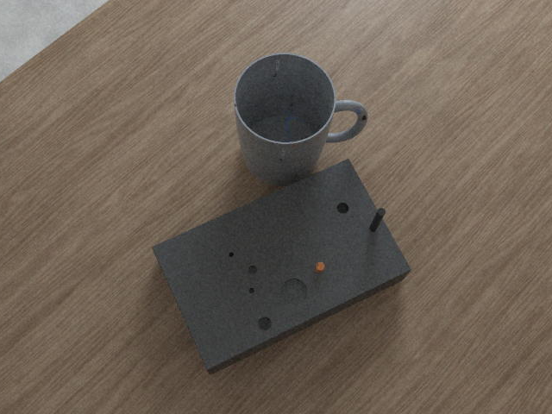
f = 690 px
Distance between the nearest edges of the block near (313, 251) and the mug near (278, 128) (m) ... 0.009
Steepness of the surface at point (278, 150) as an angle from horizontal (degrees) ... 89
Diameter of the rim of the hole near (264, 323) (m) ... 0.012
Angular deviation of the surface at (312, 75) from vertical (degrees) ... 1
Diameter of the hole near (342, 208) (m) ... 0.011
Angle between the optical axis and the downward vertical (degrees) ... 19
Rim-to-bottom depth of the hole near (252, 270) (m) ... 0.005
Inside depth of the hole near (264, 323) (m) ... 0.006
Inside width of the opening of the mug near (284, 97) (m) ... 0.088
